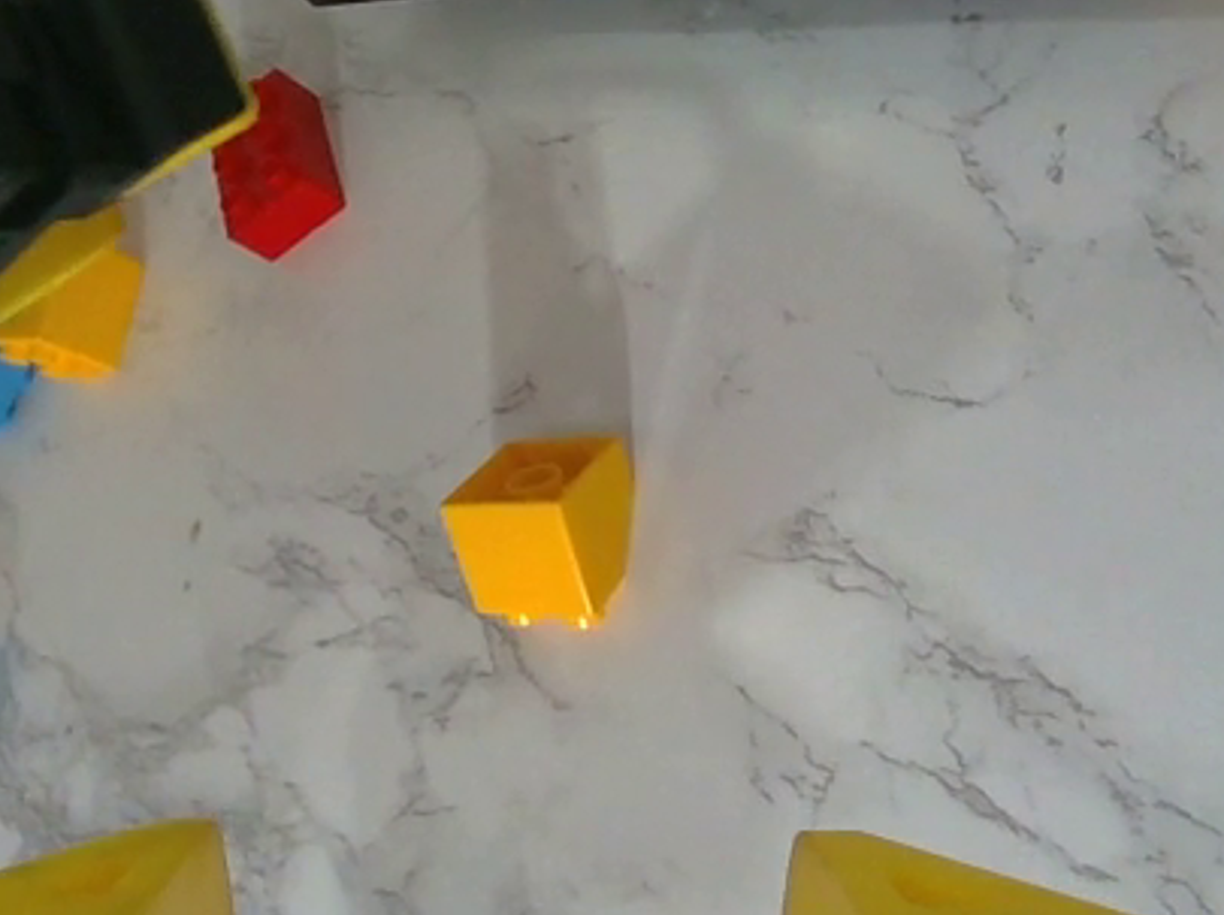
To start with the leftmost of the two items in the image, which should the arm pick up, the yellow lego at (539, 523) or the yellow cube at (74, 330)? the yellow cube
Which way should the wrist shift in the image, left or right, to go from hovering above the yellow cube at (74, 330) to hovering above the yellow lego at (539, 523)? right
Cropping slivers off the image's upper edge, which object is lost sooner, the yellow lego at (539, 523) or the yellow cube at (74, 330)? the yellow cube
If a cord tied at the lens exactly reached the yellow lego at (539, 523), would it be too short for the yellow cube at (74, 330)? yes
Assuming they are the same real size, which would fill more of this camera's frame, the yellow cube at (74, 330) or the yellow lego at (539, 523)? the yellow lego
